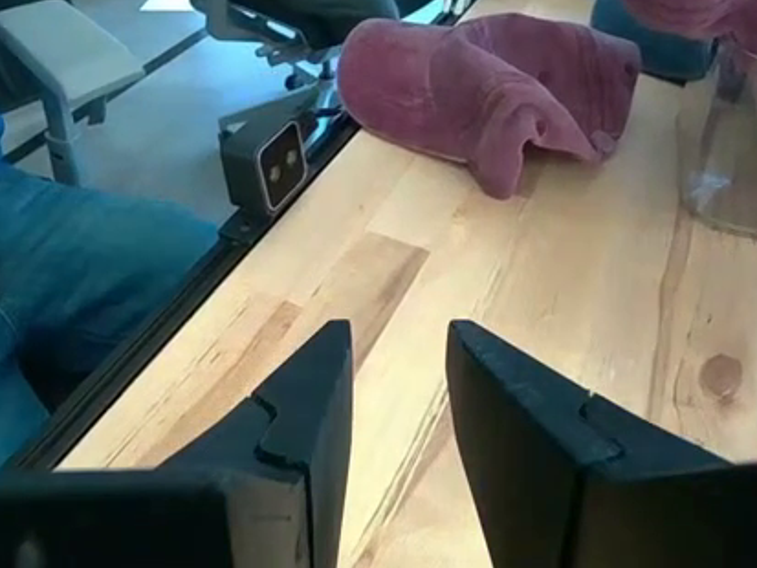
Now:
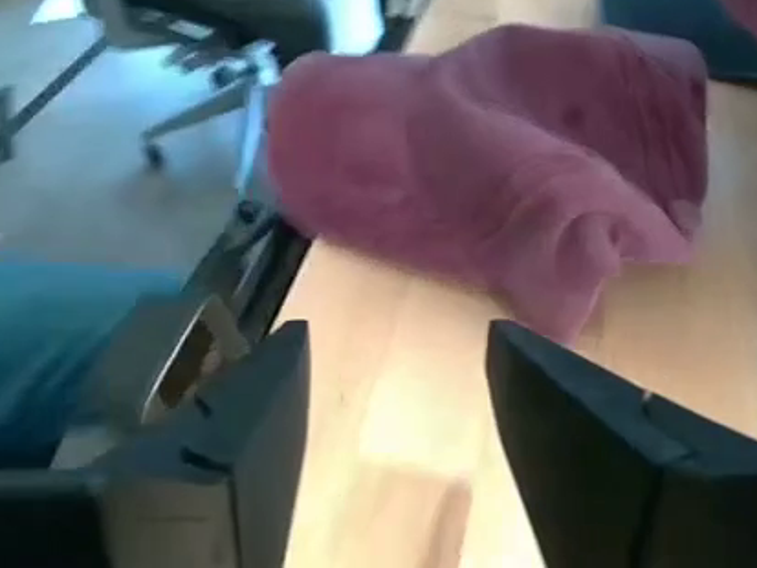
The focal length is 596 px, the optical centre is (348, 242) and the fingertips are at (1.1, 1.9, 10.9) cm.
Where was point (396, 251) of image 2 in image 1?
[410, 138]
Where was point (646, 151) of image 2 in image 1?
[588, 104]
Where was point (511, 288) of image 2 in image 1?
[475, 158]
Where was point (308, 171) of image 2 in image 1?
[363, 84]
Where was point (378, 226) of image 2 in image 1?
[402, 120]
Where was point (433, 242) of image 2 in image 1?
[434, 131]
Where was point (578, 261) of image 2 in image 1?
[513, 132]
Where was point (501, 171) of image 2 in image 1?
[479, 79]
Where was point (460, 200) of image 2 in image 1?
[454, 101]
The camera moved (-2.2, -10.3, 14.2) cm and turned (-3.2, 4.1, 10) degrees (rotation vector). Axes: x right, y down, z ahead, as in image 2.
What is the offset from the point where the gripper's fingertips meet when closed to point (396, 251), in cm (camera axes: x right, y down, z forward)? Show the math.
Same point in image 1: (410, 138)
Lens distortion: small
Without the rotation = (410, 138) rotated by (3.2, -4.1, -10) degrees = (346, 98)
Parallax in y = 98 - 251 = -153 px
Pixels from centre = 98 - 242 = -144 px
Depth = (focal length * move down - pixels from centre * move ahead) / parallax = (596 * (-10.3) - (-144) * 14.2) / (-153) = (-6138.8 - (-2044.8)) / (-153) = -4094 / (-153) = 26.8 cm
Right of the camera = (x - centre x) * depth / focal length = (396 - 348) * 26.8 / 596 = 2.2 cm
Down from the camera = (y - centre y) * depth / focal length = (251 - 242) * 26.8 / 596 = 0.4 cm
From the fingertips = (right, down, depth) - fingertips = (2.2, 0.4, 26.8) - (1.1, 1.9, 10.9) = (1.1, -1.5, 15.9) cm
If I closed now, would that point be between the fingertips? no
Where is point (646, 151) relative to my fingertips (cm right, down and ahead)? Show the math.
Same point in image 1: (588, 104)
Lens distortion: small
Without the rotation = (588, 104) rotated by (3.2, -4.1, -10) degrees = (513, 37)
Parallax in x = 513 - 646 = -133 px
Pixels from centre = 513 - 348 = 165 px
Depth = (focal length * move right - pixels from centre * move ahead) / parallax = (596 * (-2.2) - 165 * 14.2) / (-133) = (-1311.2 - 2343) / (-133) = -3654.2 / (-133) = 27.5 cm
Right of the camera = (x - centre x) * depth / focal length = (646 - 348) * 27.5 / 596 = 13.8 cm
Down from the camera = (y - centre y) * depth / focal length = (151 - 242) * 27.5 / 596 = -4.2 cm
From the fingertips = (right, down, depth) - fingertips = (13.8, -4.2, 27.5) - (1.1, 1.9, 10.9) = (12.7, -6.1, 16.6) cm
If I closed now, would that point be between the fingertips? no
